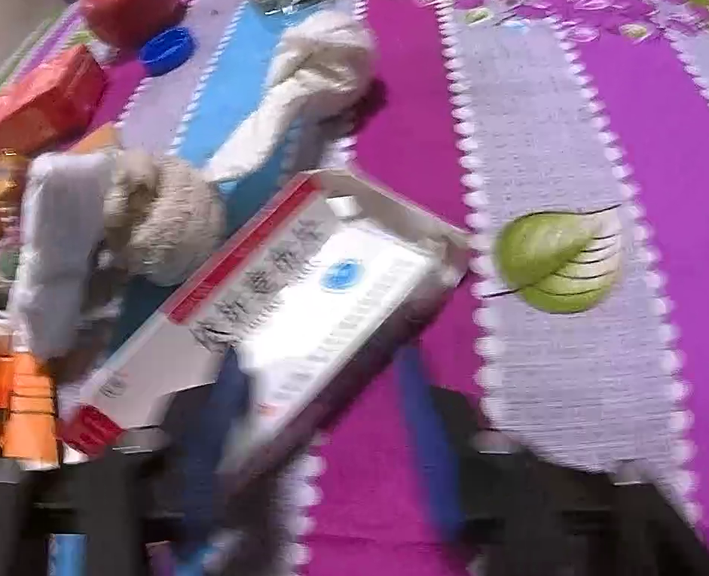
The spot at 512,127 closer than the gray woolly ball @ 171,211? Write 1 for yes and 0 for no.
0
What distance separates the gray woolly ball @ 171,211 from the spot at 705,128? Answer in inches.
Roughly 8.1 in in a straight line.
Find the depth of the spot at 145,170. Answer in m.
Maybe 0.134 m.
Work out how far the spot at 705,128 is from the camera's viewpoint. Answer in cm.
It's 13.9 cm away.
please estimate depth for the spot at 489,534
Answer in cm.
Estimated at 6.7 cm.
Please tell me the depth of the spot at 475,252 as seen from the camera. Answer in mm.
142 mm.
